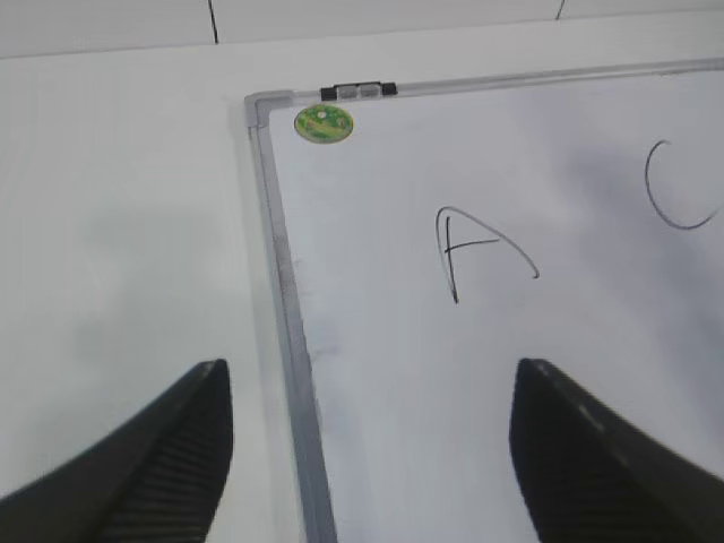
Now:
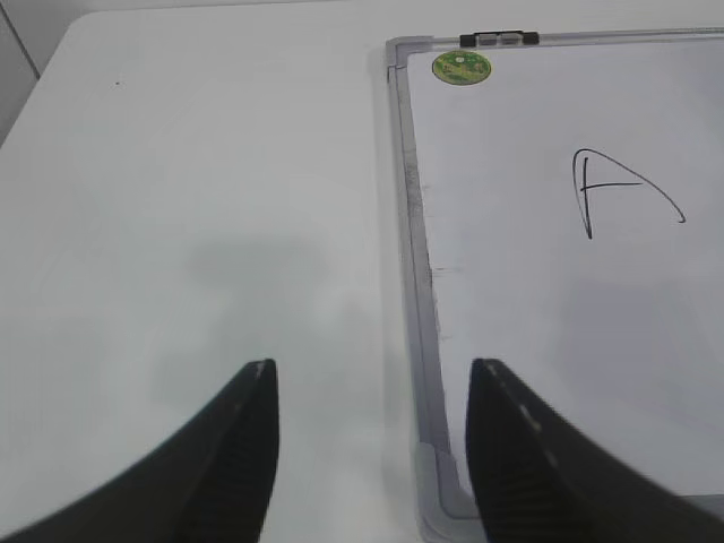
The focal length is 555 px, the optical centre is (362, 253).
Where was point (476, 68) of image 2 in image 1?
[339, 124]
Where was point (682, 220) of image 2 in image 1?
[536, 275]
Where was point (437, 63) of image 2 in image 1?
[299, 120]
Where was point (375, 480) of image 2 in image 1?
out of view
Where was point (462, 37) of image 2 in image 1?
[322, 90]
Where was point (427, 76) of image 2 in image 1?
[290, 134]
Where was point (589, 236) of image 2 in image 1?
[455, 300]
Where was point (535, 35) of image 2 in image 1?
[393, 86]
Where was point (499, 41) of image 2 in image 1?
[359, 93]
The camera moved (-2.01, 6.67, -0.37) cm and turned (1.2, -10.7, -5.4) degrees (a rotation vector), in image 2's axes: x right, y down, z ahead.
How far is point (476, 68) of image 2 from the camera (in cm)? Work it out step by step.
Same point in image 1: (339, 124)
Lens distortion: small
Without the rotation = (339, 124) rotated by (-1.2, 10.7, 5.4) degrees = (455, 138)
Shift in y = 138 - 68 = 70 px
Pixels from centre = 138 - 253 = -115 px
Depth = (focal length * move down - pixels from centre * move ahead) / shift = (555 * 6.67 - (-115) * (-0.37)) / 70 = (3701.85 - 42.55) / 70 = 3659.3 / 70 = 52.3 cm
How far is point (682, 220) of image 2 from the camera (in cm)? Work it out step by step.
Same point in image 1: (536, 275)
Lens distortion: small
Without the rotation = (536, 275) rotated by (-1.2, 10.7, 5.4) degrees = (655, 312)
Shift in y = 312 - 220 = 92 px
Pixels from centre = 312 - 253 = 59 px
Depth = (focal length * move down - pixels from centre * move ahead) / shift = (555 * 6.67 - 59 * (-0.37)) / 92 = (3701.85 - (-21.83)) / 92 = 3723.68 / 92 = 40.5 cm
